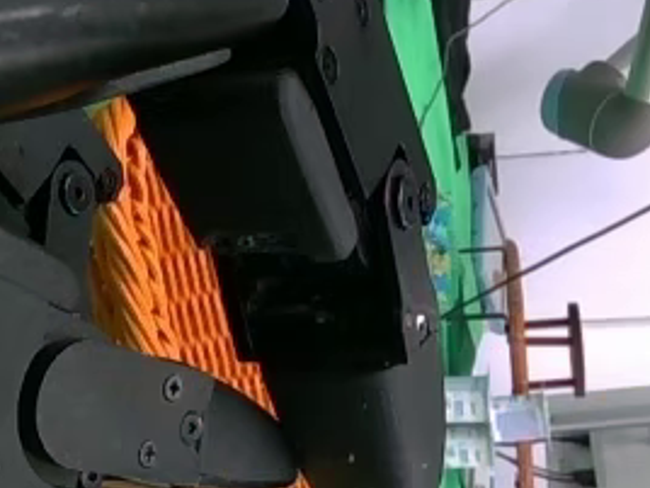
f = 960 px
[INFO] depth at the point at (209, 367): 0.47 m.
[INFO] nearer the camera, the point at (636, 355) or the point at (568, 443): The point at (568, 443).
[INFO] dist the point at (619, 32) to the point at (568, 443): 0.80 m.
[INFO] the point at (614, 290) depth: 2.01 m.
